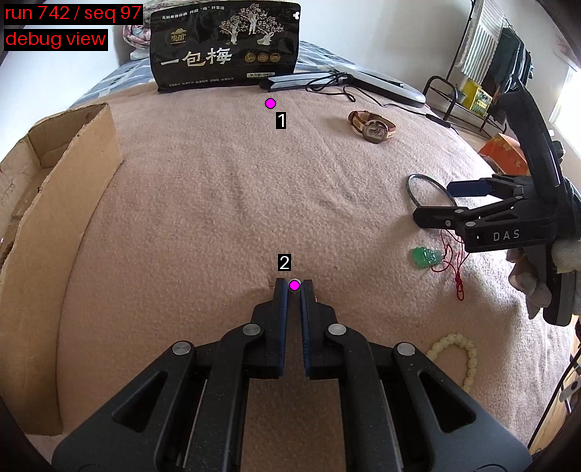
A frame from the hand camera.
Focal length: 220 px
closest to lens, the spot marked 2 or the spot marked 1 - The spot marked 2.
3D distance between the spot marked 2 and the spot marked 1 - 25.4 centimetres.
